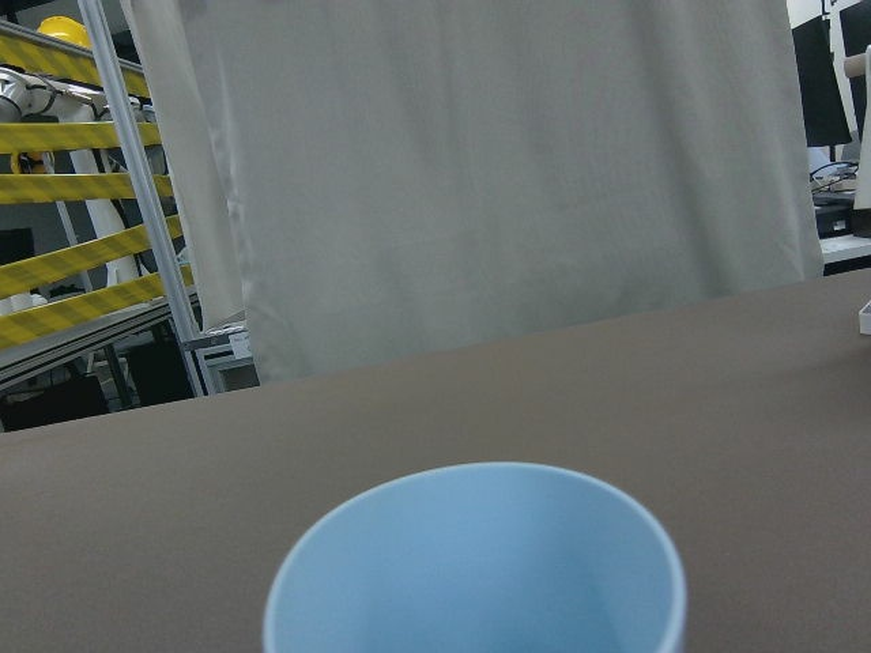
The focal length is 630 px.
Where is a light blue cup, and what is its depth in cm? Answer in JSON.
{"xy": [485, 557], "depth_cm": 18.7}
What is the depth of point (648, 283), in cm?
112.4
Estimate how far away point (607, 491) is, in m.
0.169
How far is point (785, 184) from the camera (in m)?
1.062
